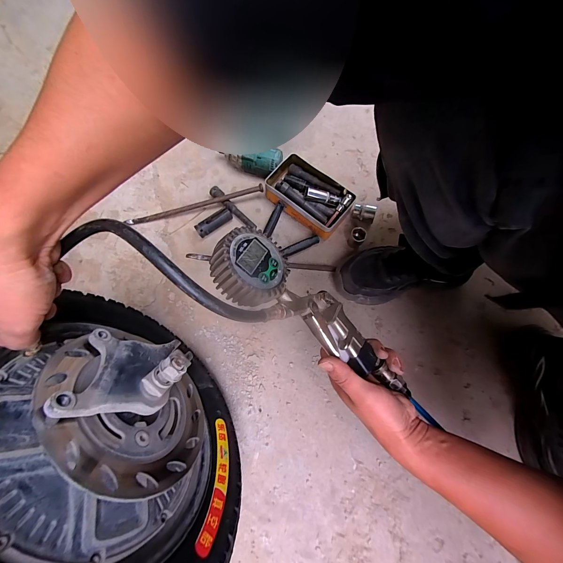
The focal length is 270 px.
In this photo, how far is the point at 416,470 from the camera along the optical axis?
0.865ft

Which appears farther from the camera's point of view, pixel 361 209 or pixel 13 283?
pixel 361 209

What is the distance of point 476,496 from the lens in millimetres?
243

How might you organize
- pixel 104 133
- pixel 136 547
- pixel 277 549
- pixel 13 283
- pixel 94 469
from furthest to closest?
1. pixel 277 549
2. pixel 136 547
3. pixel 94 469
4. pixel 13 283
5. pixel 104 133

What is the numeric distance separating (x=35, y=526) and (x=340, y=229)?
571 millimetres

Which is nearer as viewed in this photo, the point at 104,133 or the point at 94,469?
the point at 104,133

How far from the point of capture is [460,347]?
0.515m

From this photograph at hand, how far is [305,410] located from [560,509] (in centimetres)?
31.7

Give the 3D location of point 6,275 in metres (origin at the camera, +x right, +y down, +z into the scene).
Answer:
(-0.191, -0.004, 0.189)

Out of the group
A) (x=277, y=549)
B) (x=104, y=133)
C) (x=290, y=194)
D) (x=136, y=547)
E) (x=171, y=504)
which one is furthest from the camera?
(x=290, y=194)

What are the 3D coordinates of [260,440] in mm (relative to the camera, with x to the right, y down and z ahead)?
(-36, 269, 461)

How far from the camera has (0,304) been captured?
7.68 inches

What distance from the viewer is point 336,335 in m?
0.309

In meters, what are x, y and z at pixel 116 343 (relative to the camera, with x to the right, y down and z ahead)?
(-0.180, 0.067, 0.295)

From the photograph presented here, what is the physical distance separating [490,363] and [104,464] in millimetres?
602

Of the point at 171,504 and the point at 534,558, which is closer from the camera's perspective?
the point at 534,558

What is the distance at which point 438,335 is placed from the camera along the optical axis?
1.712ft

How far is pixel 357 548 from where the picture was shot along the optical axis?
41.8 centimetres

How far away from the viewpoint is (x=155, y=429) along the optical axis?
27.6 centimetres

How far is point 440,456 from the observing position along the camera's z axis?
0.262 metres
